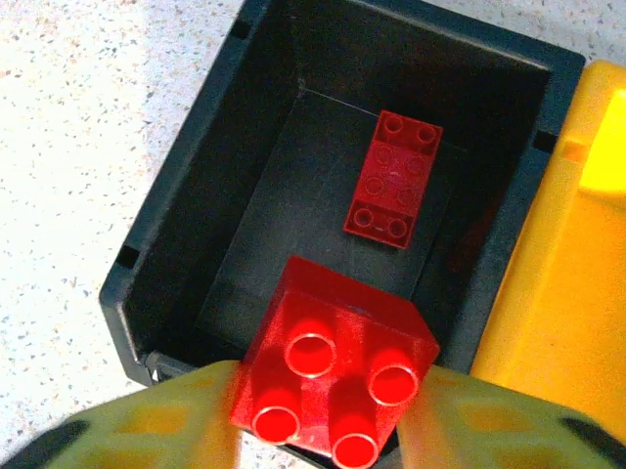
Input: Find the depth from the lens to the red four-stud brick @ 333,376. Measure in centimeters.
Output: The red four-stud brick @ 333,376 appears at a camera distance of 7.5 centimeters.
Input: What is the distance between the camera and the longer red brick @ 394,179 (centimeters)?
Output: The longer red brick @ 394,179 has a depth from the camera of 18.4 centimeters.
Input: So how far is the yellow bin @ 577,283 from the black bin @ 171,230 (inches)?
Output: A straight line from the yellow bin @ 577,283 to the black bin @ 171,230 would be 7.6 inches long.
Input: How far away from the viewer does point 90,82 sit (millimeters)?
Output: In camera coordinates, point 90,82 has a depth of 223 millimeters.
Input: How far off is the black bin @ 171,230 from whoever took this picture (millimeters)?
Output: The black bin @ 171,230 is at a depth of 137 millimeters.
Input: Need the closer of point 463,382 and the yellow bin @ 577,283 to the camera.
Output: For point 463,382 versus the yellow bin @ 577,283, closer to the camera is point 463,382.
